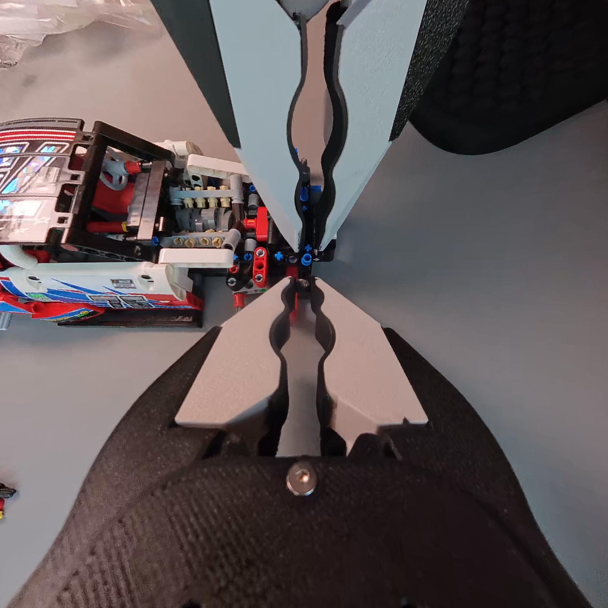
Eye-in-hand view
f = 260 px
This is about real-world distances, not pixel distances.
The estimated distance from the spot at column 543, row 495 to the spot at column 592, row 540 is 2.6 cm.
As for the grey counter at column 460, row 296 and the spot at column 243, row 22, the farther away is the grey counter at column 460, row 296.
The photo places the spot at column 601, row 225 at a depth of 16.9 cm.
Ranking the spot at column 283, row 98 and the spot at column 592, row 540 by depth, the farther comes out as the spot at column 592, row 540.
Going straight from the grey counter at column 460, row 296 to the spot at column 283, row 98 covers 14.9 cm.
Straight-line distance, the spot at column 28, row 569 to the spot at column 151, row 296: 16.7 cm.
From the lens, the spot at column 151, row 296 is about 14.5 cm away.
